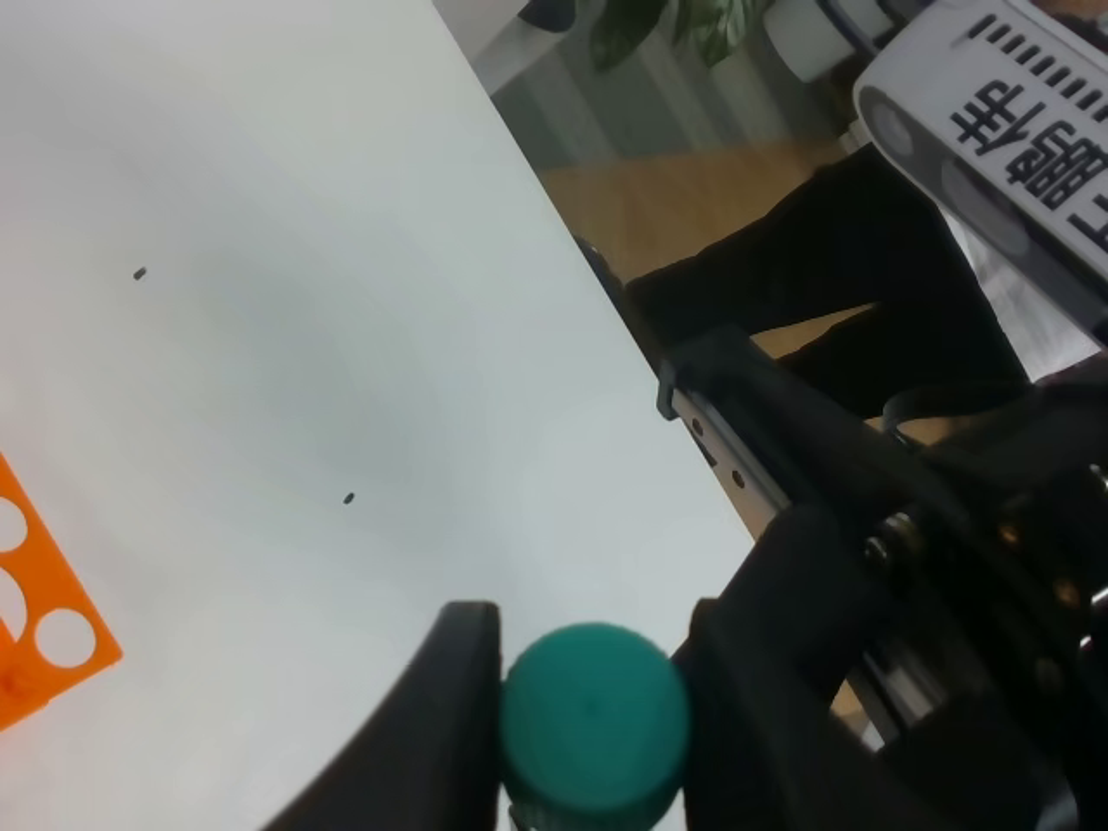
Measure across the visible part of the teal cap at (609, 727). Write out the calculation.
Physical span ≈ 1.9 cm
Edges: (501, 727), (688, 727)
Apparent span = 688 − 501 = 187 px
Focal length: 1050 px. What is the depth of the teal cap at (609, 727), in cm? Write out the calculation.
Depth = focal length × physical span / apparent span = 1050 × 1.9 / 187 = 10.7 cm
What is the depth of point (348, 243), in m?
0.623
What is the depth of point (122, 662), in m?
0.423
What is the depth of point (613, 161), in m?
2.864
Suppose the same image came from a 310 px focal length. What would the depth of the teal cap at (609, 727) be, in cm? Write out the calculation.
Depth = focal length × physical span / apparent span = 310 × 1.9 / 187 = 3.1 cm
